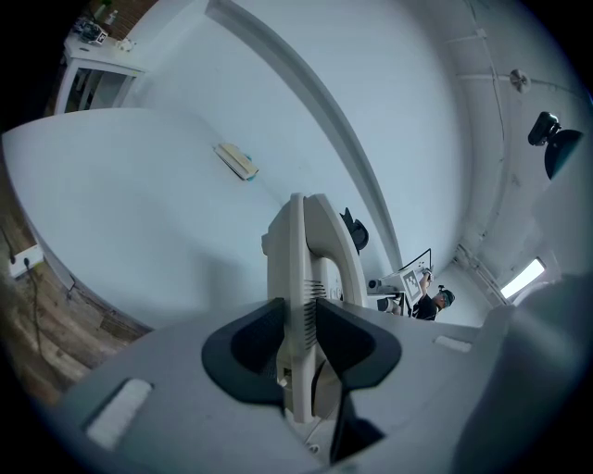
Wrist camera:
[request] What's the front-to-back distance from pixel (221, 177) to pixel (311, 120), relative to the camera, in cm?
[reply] By about 39 cm.
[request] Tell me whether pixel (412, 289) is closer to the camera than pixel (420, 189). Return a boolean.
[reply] true
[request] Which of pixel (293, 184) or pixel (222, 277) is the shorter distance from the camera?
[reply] Closer: pixel (222, 277)
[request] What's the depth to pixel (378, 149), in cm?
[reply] About 95 cm.
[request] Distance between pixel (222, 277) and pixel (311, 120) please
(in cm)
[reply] Close to 118 cm.
